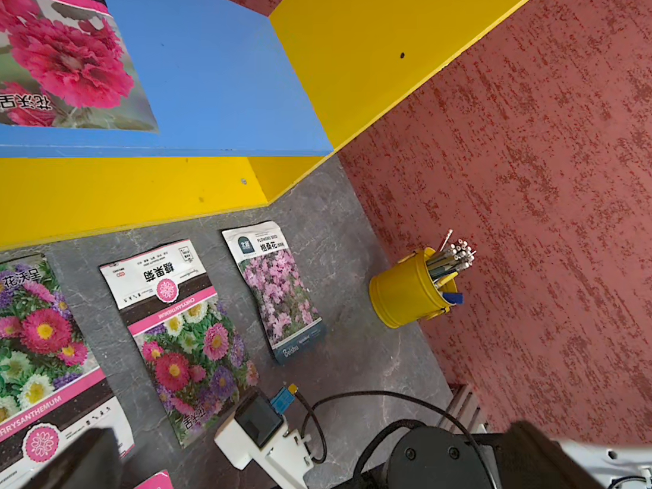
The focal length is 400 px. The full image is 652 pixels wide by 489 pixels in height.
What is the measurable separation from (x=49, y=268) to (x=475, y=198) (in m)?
0.684

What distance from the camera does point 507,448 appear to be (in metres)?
0.098

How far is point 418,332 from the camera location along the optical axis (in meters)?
0.775

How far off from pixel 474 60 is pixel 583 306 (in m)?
0.445

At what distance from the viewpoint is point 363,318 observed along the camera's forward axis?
0.663 meters

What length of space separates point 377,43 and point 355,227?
36.3 centimetres

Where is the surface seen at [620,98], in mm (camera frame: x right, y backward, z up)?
(458, -633, 215)

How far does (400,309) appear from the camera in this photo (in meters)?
0.676

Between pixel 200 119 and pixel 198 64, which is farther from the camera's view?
pixel 198 64

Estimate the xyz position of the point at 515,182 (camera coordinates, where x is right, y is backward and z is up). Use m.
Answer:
(0.338, -0.729, 0.106)

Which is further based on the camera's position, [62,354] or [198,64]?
[198,64]

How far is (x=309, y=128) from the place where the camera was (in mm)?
483

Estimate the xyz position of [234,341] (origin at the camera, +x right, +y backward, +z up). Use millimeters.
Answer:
(-103, -447, -99)

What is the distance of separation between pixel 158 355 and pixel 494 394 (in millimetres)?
671

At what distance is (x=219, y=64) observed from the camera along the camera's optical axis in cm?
39.2

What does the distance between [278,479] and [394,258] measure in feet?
2.022

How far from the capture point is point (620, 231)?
2.173 ft

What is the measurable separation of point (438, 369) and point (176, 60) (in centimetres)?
66.6

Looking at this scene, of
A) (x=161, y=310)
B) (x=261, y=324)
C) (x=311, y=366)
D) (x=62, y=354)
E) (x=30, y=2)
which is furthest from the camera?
(x=311, y=366)

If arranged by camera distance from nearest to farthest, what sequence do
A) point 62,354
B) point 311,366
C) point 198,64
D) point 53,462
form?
point 53,462, point 62,354, point 198,64, point 311,366

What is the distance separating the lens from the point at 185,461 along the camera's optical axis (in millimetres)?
362

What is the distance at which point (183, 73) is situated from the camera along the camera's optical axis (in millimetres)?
345
